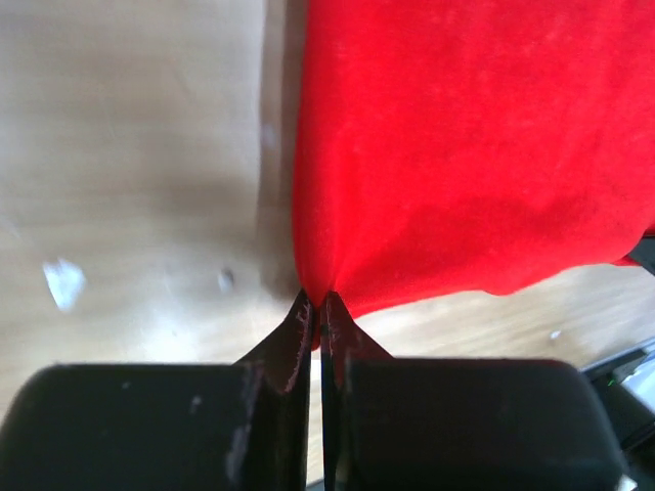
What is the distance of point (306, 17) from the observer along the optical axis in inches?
3.88

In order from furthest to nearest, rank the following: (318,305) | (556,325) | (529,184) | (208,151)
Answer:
1. (556,325)
2. (529,184)
3. (318,305)
4. (208,151)

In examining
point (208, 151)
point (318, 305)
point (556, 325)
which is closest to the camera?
point (208, 151)

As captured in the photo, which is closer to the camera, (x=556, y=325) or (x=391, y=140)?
(x=391, y=140)

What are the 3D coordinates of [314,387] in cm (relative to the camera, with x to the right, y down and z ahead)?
(-0.3, 2.7, 7.7)

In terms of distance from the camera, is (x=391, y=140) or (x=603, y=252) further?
(x=603, y=252)

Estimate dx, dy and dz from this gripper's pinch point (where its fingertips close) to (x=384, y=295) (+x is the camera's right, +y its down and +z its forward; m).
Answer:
(0.026, 0.001, 0.017)

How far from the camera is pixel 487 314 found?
24.7cm

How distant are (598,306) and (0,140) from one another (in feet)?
1.297

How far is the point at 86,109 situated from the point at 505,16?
0.118 meters

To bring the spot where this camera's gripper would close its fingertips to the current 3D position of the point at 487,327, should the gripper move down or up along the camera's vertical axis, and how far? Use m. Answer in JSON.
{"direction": "down", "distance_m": 0.034}

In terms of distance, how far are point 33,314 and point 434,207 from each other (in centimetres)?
13.6

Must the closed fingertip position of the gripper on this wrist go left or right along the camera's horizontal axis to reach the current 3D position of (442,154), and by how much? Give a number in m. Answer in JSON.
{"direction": "right", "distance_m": 0.044}

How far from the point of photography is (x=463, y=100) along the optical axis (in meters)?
0.132

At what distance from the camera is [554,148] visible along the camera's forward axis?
0.538 ft

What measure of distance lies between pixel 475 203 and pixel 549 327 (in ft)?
0.680

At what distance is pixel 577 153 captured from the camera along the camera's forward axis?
0.172 m

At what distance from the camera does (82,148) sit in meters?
0.093

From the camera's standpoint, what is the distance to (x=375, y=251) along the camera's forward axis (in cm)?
15.4

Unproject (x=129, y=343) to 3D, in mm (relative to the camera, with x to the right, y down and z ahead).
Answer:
(-67, 32, 135)

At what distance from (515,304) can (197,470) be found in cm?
26.3

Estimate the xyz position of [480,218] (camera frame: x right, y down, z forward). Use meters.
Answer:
(0.063, -0.012, 0.167)

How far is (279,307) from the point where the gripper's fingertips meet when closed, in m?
0.019

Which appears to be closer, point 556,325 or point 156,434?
point 156,434

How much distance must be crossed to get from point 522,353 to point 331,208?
0.264 metres

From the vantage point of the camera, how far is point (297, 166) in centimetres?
12.2

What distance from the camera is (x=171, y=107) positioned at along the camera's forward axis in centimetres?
9.7
